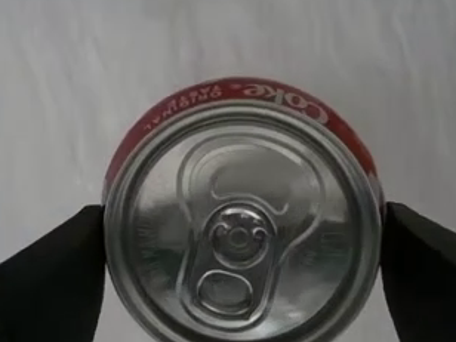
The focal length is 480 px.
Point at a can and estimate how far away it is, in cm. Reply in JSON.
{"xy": [243, 194], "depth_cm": 9.6}
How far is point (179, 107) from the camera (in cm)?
9.7
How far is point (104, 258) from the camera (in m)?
0.097
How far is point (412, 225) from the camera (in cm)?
9.3
